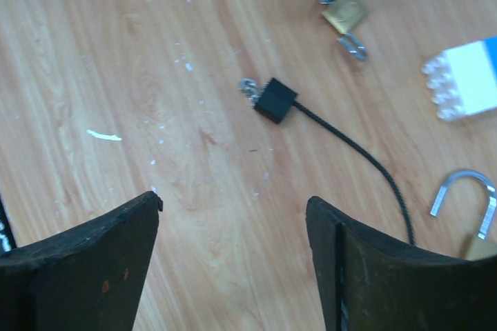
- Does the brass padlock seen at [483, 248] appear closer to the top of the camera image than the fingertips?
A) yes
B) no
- B)
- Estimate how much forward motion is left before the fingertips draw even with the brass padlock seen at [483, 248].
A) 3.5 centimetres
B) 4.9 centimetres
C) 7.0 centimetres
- A)
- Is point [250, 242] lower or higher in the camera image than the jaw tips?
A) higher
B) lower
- B)
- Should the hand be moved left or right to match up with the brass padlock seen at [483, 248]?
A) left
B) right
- B)
